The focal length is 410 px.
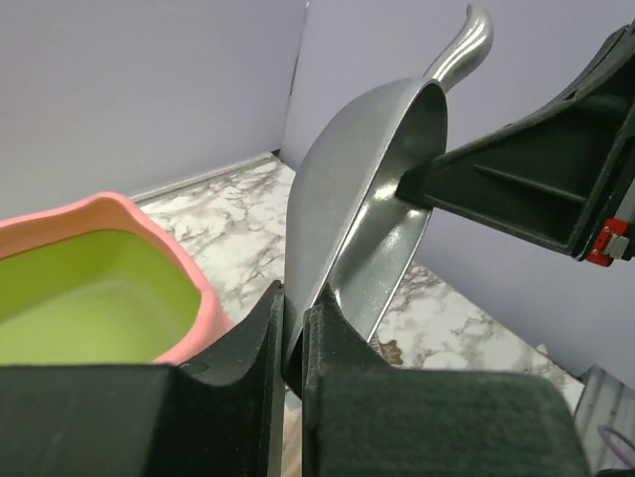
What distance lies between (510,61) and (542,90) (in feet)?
0.198

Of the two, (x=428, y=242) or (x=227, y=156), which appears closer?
(x=428, y=242)

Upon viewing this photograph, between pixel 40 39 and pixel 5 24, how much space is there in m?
0.035

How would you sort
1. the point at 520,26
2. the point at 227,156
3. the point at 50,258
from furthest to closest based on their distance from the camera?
the point at 227,156 > the point at 520,26 > the point at 50,258

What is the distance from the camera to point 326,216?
0.132 meters

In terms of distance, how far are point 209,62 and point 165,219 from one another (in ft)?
0.887

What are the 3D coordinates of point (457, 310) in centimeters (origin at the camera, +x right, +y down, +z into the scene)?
(23.6, 12.2, 69.1)

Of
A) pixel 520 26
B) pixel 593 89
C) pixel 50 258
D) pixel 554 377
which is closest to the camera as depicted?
pixel 593 89

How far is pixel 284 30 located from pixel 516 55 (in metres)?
0.409

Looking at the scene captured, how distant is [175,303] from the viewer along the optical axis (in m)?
0.533

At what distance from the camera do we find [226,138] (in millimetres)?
815

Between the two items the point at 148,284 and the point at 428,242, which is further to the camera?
the point at 428,242

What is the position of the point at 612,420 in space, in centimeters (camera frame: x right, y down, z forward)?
(43.1, 26.6, 59.0)

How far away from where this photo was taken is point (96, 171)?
64.8 cm

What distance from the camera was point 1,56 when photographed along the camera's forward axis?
1.545 feet

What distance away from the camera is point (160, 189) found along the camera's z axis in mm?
743

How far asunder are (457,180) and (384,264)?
53 mm

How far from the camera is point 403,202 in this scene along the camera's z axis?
0.208 meters

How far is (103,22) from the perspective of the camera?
52.7 centimetres

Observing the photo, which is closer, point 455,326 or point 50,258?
point 50,258

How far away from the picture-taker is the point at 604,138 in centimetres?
16.8

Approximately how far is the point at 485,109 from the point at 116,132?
56.7cm

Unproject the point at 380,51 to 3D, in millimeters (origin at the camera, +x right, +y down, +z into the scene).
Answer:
(109, -320, 702)
